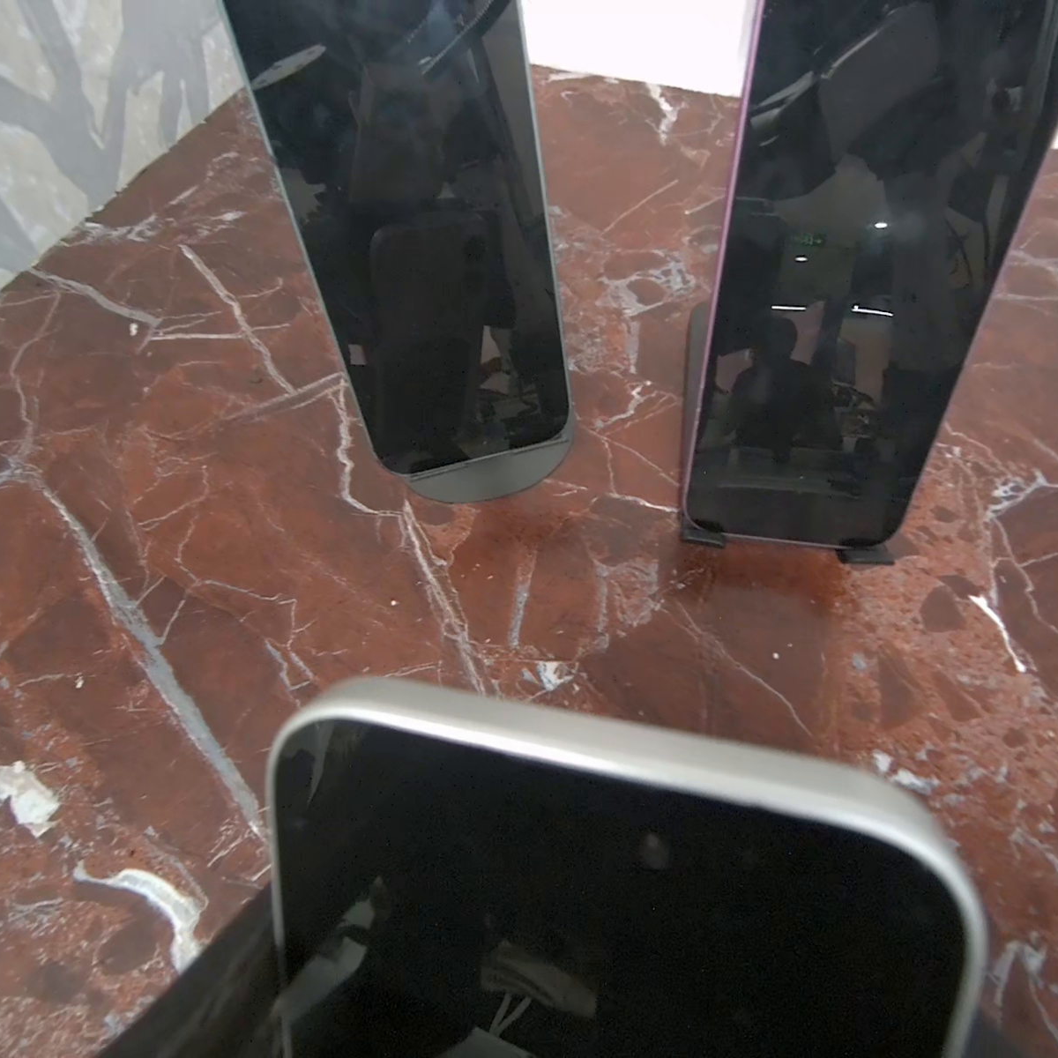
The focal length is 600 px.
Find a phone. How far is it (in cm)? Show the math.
Position in the image: (788, 923)
Endpoints: (273, 868), (961, 868)
Size in pixels = 961 − 273 = 688 px
Actual size ≈ 6.9 cm
Distance = focal length × actual size / size in pixels = 600 × 6.9 / 688 = 6.0 cm
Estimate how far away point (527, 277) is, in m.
0.185
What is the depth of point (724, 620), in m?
0.214
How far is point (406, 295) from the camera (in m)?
0.180
